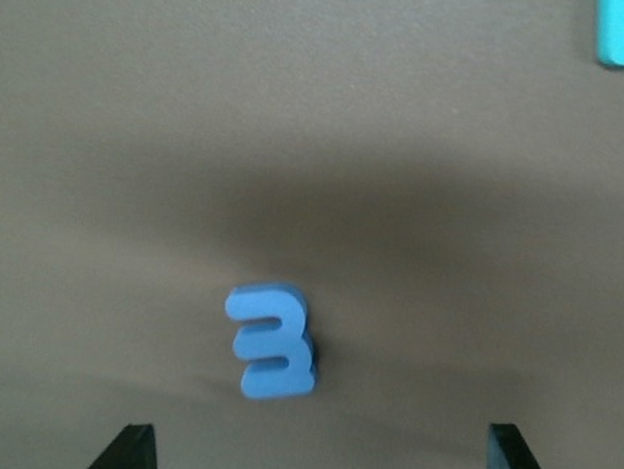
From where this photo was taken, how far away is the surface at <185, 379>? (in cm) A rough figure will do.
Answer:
19 centimetres.
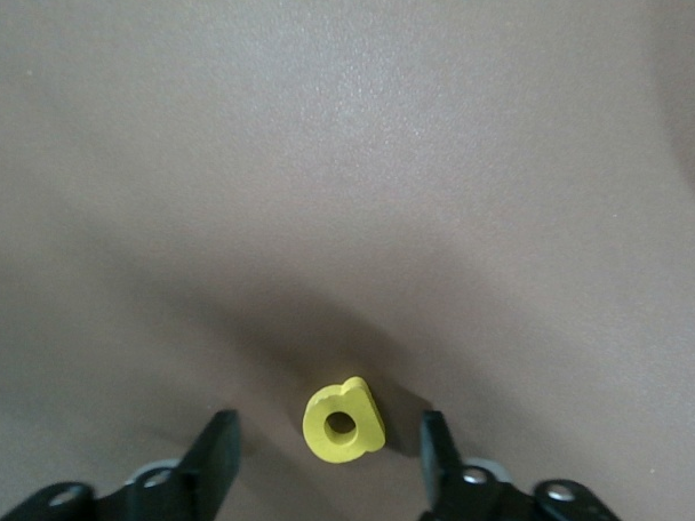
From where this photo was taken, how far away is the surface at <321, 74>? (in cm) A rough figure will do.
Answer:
14 centimetres.
